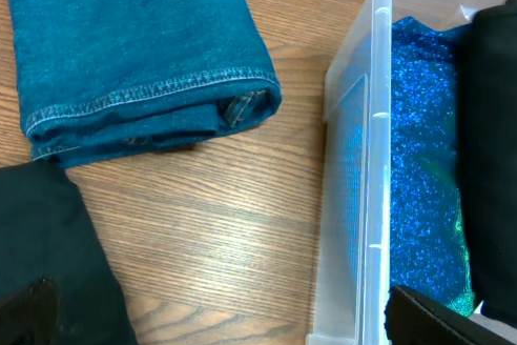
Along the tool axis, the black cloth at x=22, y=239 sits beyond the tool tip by 13.7 centimetres.
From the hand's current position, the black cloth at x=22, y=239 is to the left.
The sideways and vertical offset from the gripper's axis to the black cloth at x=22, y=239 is 14.9 centimetres to the left and 8.2 centimetres down.
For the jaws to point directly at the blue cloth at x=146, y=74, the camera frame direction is up.
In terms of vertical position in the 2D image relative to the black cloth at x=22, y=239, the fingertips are further down.
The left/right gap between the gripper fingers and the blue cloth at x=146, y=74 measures 5.8 centimetres to the left.
